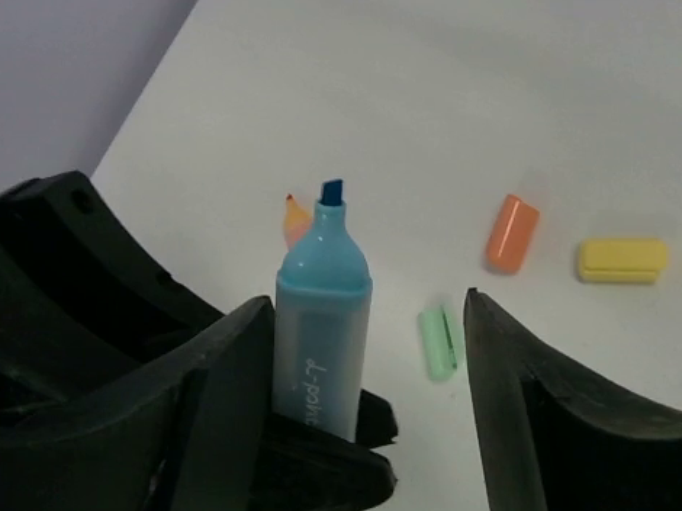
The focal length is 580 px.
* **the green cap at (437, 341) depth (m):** 0.334
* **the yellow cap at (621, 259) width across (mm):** 24
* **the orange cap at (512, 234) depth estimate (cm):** 32.8
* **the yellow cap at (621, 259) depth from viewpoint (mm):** 298
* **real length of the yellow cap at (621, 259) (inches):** 1.7
